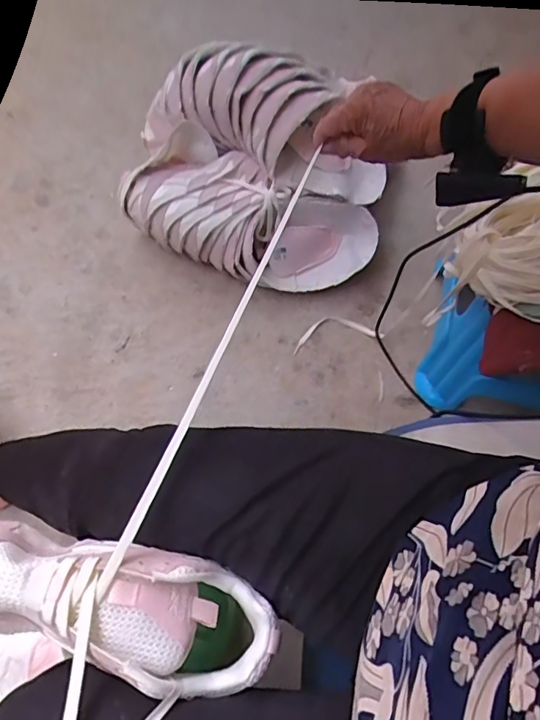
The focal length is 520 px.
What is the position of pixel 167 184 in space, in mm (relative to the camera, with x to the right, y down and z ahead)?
(-159, -273, 805)

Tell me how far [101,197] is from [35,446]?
22.31 inches

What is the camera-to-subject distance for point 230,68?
0.77 metres

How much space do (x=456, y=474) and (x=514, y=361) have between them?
281 mm

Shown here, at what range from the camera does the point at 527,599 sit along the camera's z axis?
235 millimetres

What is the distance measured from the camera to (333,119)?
0.47m

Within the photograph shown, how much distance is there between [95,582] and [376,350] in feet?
2.02

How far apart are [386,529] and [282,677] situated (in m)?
0.24

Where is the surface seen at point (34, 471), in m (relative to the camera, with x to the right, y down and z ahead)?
(-0.256, 0.120, 0.562)

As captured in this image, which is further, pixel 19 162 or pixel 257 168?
pixel 19 162

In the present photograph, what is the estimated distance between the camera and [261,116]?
75.7cm

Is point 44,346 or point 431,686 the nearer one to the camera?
point 431,686

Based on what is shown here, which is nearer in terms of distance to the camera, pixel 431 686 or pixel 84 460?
pixel 431 686

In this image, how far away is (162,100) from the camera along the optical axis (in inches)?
32.52

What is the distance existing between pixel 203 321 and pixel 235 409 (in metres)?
0.16

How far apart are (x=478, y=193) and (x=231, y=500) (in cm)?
33.3

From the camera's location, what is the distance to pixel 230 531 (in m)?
0.39

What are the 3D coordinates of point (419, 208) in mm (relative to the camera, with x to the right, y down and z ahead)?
(241, -244, 837)

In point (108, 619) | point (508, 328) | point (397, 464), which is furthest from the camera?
point (508, 328)

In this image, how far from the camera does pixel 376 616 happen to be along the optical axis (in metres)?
0.33

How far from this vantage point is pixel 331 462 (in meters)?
0.41

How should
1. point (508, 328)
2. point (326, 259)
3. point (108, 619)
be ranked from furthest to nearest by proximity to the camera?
point (326, 259)
point (508, 328)
point (108, 619)

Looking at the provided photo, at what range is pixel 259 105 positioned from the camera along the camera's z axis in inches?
29.80
